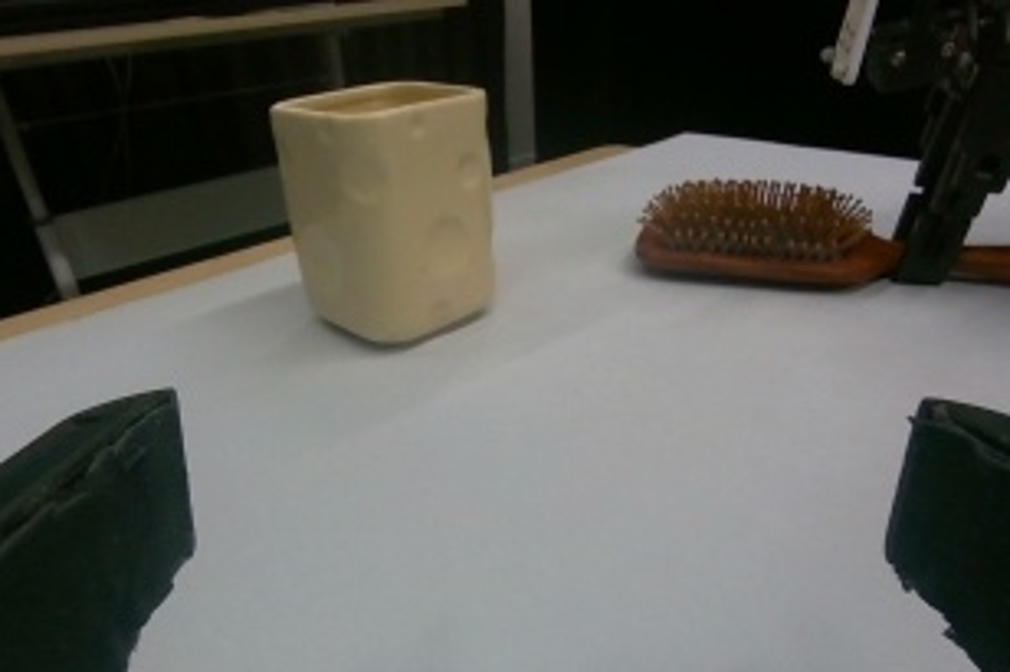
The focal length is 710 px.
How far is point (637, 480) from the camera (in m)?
0.252
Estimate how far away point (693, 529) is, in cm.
22.9
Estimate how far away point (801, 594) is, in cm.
20.3
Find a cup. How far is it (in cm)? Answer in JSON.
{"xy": [382, 142], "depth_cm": 29.9}
